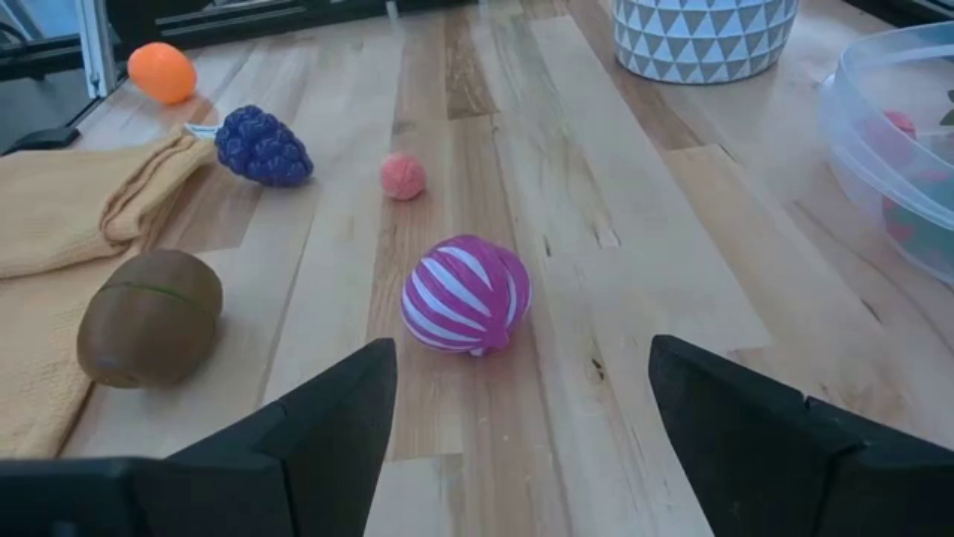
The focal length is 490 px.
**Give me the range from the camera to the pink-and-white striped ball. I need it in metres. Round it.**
Approximately 0.18 m

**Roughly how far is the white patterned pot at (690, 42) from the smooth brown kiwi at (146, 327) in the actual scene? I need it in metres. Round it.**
Approximately 0.36 m

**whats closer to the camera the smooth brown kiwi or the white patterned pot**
The smooth brown kiwi

